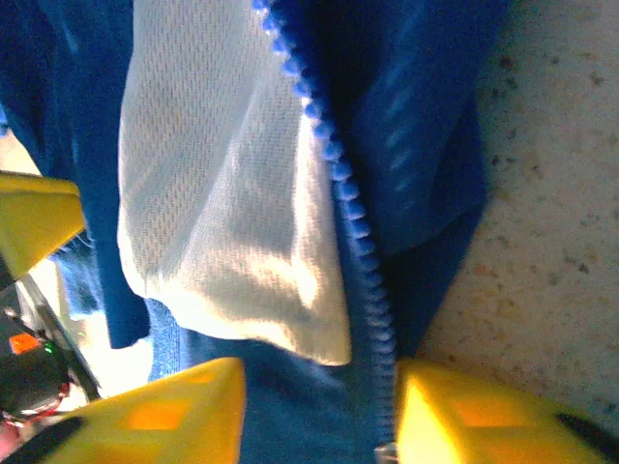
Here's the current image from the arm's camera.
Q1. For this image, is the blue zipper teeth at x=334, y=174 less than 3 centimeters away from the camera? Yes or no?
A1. No

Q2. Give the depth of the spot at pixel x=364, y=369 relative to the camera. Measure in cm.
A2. 8.9 centimeters

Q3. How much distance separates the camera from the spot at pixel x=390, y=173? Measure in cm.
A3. 7.1 centimeters

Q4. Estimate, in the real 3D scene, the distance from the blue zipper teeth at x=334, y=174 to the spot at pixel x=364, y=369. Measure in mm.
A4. 46 millimeters

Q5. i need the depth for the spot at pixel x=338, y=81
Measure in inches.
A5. 3.0 inches

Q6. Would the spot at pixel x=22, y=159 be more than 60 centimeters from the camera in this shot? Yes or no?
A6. No

